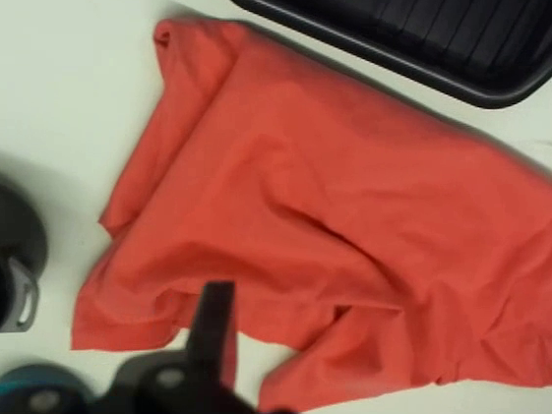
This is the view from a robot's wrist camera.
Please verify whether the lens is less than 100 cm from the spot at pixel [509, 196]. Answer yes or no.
Yes
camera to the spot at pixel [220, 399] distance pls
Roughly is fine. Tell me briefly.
11 cm, roughly.
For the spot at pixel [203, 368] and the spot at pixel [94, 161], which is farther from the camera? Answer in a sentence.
The more distant is the spot at pixel [94, 161].
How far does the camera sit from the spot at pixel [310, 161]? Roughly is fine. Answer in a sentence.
It's 54 cm away.
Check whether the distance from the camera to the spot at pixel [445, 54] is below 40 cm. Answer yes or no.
No
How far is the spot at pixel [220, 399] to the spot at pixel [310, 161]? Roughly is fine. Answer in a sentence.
I'd say 43 cm.
